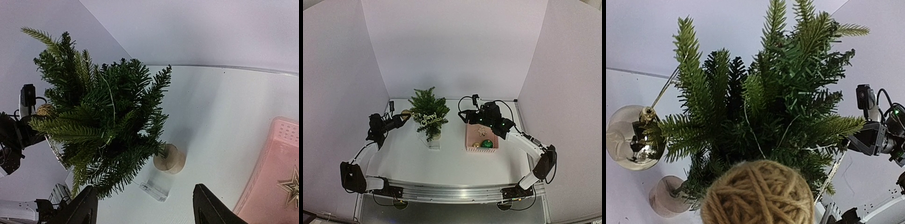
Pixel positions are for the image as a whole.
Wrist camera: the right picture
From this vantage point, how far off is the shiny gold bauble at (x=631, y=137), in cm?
about 12.6 centimetres
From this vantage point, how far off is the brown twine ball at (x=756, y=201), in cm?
about 5.7 centimetres
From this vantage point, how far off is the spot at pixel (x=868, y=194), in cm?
about 74.8 centimetres
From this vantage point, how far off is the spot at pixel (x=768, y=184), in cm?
about 6.3 centimetres
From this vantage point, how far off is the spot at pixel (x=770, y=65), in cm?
about 13.2 centimetres
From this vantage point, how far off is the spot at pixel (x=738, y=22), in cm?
about 57.1 centimetres
